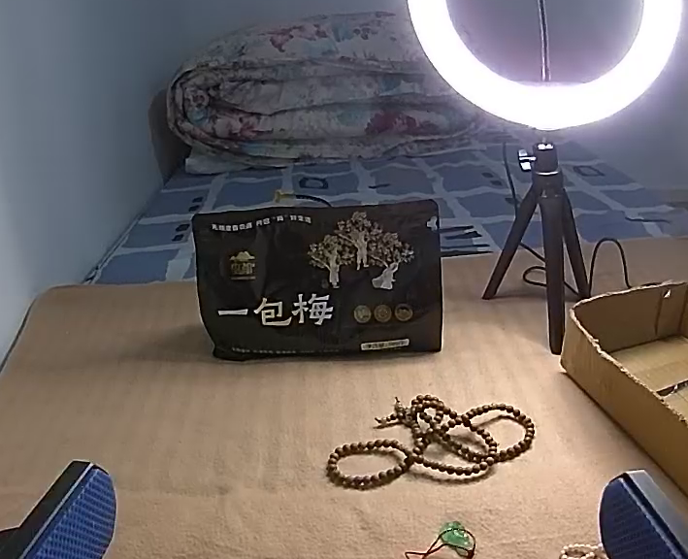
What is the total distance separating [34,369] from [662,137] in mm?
1986

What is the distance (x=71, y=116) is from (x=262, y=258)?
0.488 meters

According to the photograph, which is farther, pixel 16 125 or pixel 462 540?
pixel 16 125

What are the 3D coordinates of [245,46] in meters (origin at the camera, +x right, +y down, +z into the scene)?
(-0.213, -0.503, 1.208)

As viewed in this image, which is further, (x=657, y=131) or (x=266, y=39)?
(x=657, y=131)

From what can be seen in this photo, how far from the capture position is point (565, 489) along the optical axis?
39.5 cm

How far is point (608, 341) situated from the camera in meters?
0.534

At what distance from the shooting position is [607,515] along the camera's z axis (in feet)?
0.334

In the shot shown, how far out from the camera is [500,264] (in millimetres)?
657

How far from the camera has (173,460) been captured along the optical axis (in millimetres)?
454

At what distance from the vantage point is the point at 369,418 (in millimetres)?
494

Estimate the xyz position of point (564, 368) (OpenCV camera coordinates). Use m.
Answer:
(0.205, 0.081, 0.526)

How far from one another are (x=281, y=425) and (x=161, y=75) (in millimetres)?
1089

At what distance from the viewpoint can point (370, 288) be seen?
1.856ft

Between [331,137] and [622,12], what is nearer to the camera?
[622,12]

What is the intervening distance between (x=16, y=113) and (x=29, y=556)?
740 mm

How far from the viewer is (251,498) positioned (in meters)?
0.414

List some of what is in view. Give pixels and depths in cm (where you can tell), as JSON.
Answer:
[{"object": "tan blanket-covered bed", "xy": [176, 427], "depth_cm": 49.2}, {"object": "brown wooden bead necklace", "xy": [433, 438]}]
